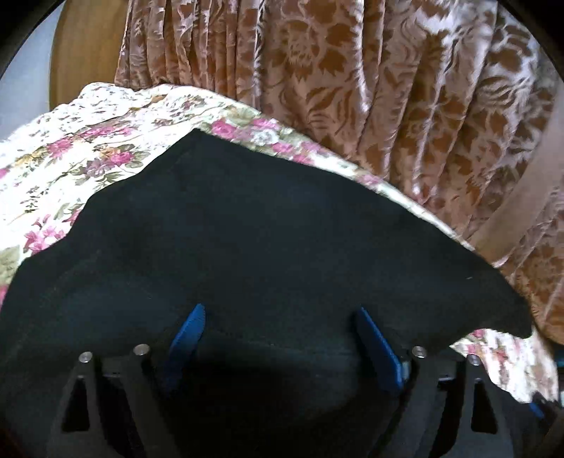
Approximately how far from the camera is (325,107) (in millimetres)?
332

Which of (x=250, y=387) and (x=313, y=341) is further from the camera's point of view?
(x=313, y=341)

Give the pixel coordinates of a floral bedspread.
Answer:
[70, 155]

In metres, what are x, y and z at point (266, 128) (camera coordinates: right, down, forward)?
(-0.024, -0.207, 0.345)

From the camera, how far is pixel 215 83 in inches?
13.97

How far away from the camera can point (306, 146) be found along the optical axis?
34.2 cm

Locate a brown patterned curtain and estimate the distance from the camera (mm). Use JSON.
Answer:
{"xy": [388, 88], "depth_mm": 259}

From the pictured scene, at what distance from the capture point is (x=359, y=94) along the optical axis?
28.0 centimetres

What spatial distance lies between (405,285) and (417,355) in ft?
0.317

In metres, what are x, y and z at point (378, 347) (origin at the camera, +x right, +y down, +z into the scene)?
(0.046, 0.048, 0.086)

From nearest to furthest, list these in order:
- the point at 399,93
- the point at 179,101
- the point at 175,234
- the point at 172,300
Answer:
the point at 172,300
the point at 175,234
the point at 399,93
the point at 179,101

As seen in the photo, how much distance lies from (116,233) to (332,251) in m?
0.154

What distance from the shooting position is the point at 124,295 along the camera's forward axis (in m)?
0.096

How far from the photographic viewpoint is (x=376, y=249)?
16.7 centimetres

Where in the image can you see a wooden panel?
(81, 45)

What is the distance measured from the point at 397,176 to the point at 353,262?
33.0cm

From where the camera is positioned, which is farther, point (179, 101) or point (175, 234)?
point (179, 101)

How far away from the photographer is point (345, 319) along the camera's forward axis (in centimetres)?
12.3

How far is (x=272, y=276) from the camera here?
5.15 inches

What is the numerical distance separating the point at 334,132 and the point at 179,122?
276 mm
